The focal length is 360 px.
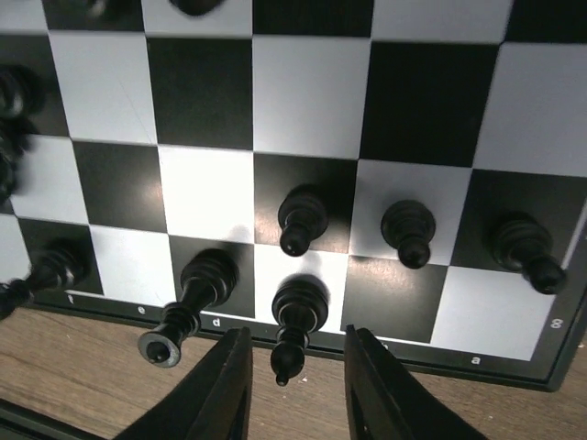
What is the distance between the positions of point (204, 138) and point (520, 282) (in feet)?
0.35

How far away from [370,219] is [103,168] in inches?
3.55

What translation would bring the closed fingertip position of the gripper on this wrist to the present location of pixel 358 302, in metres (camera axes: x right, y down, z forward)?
(0.021, -0.006, 0.028)

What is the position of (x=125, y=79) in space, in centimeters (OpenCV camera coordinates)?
(-5.0, -4.2, 10.7)

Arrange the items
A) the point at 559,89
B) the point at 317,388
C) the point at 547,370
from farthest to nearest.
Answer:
the point at 317,388 > the point at 547,370 > the point at 559,89

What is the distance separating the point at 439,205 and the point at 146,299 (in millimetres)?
112

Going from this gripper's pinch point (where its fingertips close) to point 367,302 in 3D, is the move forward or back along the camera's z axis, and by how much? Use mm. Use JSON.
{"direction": "forward", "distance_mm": 27}

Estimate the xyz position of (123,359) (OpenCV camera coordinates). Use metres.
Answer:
(-0.087, 0.072, 0.183)

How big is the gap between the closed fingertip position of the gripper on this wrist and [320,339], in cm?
3.9

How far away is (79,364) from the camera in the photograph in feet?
0.62

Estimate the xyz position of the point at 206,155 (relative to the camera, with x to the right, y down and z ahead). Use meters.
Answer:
(-0.027, -0.020, 0.112)

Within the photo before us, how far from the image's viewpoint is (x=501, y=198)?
0.331ft

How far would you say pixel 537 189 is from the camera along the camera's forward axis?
0.322 feet

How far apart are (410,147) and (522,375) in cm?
9.1

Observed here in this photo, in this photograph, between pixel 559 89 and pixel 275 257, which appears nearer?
pixel 559 89

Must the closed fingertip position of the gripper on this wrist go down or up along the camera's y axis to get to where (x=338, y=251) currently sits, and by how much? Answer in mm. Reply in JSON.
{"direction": "up", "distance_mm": 24}

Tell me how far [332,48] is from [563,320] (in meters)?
0.11

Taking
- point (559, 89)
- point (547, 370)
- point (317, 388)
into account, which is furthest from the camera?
point (317, 388)

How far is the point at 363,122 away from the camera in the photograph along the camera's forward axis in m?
0.10

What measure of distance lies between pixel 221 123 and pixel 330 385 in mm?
125

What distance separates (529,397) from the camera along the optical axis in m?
0.15

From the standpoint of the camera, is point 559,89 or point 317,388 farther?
point 317,388

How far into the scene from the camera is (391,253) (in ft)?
0.37

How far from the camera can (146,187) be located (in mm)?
120

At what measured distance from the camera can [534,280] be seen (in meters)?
0.09

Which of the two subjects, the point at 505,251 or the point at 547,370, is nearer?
the point at 505,251

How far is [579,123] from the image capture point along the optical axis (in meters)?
0.09
